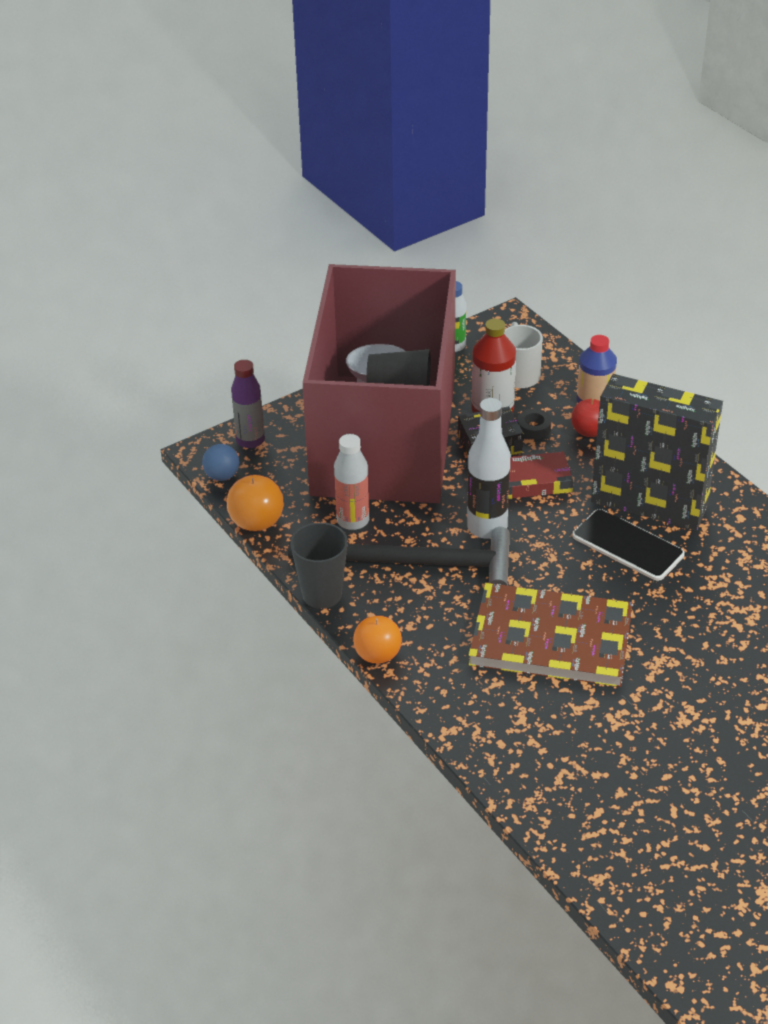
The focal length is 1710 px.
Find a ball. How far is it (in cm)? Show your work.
Pixel: (220, 462)
Edges: (202, 462), (238, 462)
Size in the image = 238 - 202 = 36 px
Real size ≈ 5.5 cm
Depth = focal length · real size / size in the image = 1710 · 5.5 / 36 = 261.2 cm
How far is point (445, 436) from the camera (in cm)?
263.7
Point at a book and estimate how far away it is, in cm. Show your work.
Pixel: (551, 634)
Edges: (476, 623), (626, 644)
Size in the image = √((626 - 476)² + (644 - 623)²) = 151 px
Real size ≈ 20.8 cm
Depth = focal length · real size / size in the image = 1710 · 20.8 / 151 = 235.5 cm
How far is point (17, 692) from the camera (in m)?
3.183
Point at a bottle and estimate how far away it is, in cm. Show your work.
Pixel: (595, 368)
Edges: (595, 398), (600, 335)
Size in the image = √((600 - 595)² + (398 - 335)²) = 63 px
Real size ≈ 10.4 cm
Depth = focal length · real size / size in the image = 1710 · 10.4 / 63 = 282.3 cm
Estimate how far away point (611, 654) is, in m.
2.333
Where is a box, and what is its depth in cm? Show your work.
Pixel: (655, 451)
Edges: (597, 437), (713, 466)
Size in the image = √((713 - 597)² + (466 - 437)²) = 120 px
Real size ≈ 17.3 cm
Depth = focal length · real size / size in the image = 1710 · 17.3 / 120 = 246.5 cm
